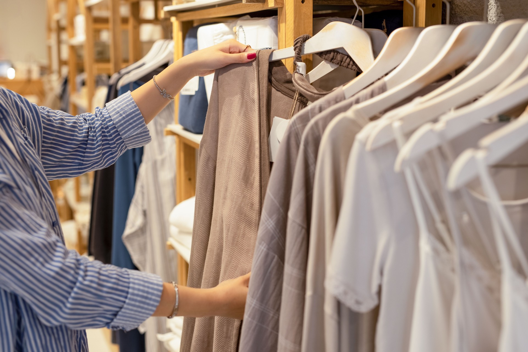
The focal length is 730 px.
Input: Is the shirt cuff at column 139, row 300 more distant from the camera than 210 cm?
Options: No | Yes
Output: No
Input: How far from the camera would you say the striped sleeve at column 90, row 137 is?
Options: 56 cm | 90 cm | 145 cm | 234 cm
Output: 145 cm
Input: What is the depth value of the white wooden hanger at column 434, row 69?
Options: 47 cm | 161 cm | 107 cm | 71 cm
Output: 107 cm
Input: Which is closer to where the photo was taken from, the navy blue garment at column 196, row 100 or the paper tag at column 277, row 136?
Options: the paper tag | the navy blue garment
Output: the paper tag
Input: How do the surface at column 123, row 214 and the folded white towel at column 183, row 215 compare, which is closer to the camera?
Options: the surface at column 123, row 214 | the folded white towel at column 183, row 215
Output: the folded white towel at column 183, row 215
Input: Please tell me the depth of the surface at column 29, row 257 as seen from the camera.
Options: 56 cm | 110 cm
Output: 110 cm
